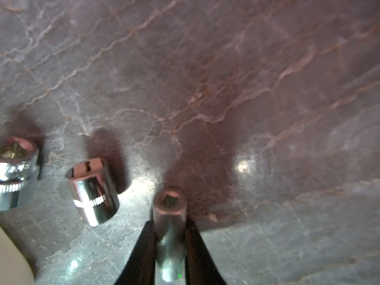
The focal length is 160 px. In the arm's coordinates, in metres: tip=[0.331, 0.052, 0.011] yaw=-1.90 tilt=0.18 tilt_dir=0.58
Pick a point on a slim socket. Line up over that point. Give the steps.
Slim socket: pixel (170, 205)
Where the gripper would land: (169, 231)
Gap right in the image ≈ 0.001 m
Gap up in the image ≈ 0.025 m
Image right, in the arm's axes = (cos(yaw), sin(yaw)) = (cos(-1.90), sin(-1.90)) = (-0.323, -0.946)
Image up, in the arm's axes = (-sin(yaw), cos(yaw)) = (0.946, -0.323)
Move = gap right × image right + gap up × image up = 0.001 × (-0.323, -0.946) + 0.025 × (0.946, -0.323) = (0.023, -0.009) m
Target = tip + move = (0.331, 0.052) + (0.023, -0.009) = (0.354, 0.043) m
Length of the move = √(0.023² + (-0.009)²) = 0.025 m
Lined up before the move (within 0.02 m)? 0.025 ≥ 0.02, so no
